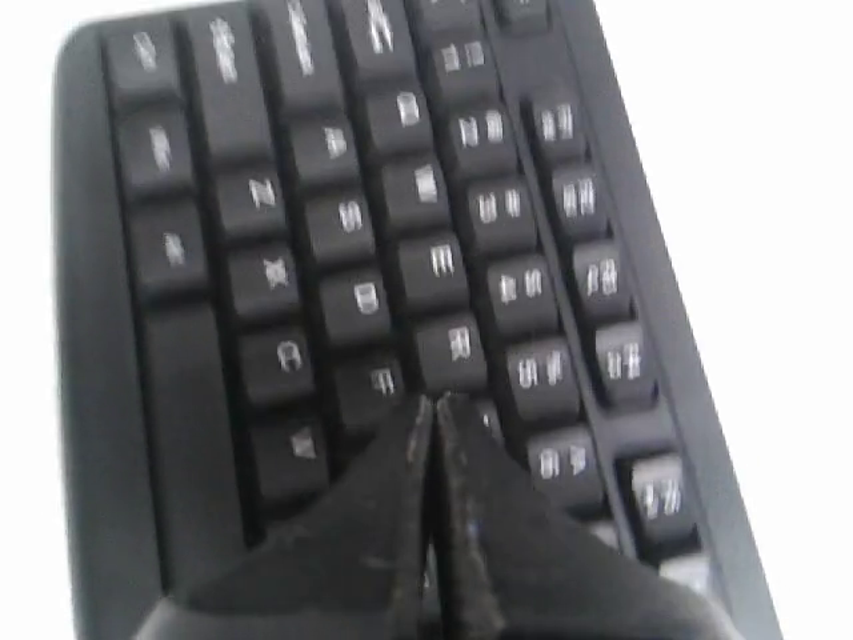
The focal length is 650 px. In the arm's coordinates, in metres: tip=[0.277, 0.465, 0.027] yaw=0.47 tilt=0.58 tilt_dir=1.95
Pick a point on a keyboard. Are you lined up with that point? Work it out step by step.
Keyboard: at (336, 207)
Where the gripper would land: (425, 473)
Gap right in the picture ≈ -0.022 m
Gap up in the picture ≈ 0.058 m
Picture right, in the arm's axes = (cos(yaw), sin(yaw)) = (cos(0.47), sin(0.47)) = (0.892, 0.453)
Picture up, in the arm's axes = (-sin(yaw), cos(yaw)) = (-0.453, 0.892)
Move = gap right × picture right + gap up × picture up = -0.022 × (0.892, 0.453) + 0.058 × (-0.453, 0.892) = (-0.046, 0.042) m
Target = tip + move = (0.277, 0.465) + (-0.046, 0.042) = (0.231, 0.507) m
Distance to move = √((-0.046)² + 0.042²) = 0.062 m
Lined up (within 0.02 m)? 0.062 ≥ 0.02, so no
